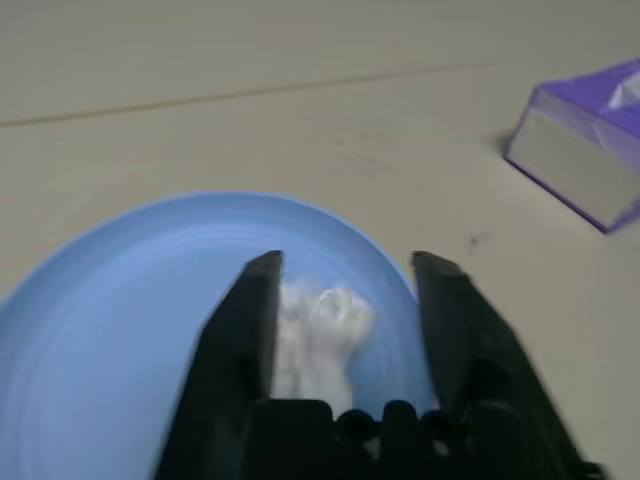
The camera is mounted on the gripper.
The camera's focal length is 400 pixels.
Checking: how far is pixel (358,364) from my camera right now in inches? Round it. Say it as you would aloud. Seven inches
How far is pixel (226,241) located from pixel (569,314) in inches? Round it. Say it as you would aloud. Eight inches
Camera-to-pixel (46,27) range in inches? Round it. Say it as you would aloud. Nineteen inches
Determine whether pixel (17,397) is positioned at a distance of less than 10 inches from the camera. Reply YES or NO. YES
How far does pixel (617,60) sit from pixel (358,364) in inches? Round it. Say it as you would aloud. Nineteen inches
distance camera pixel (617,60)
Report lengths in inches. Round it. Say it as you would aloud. Seventeen inches
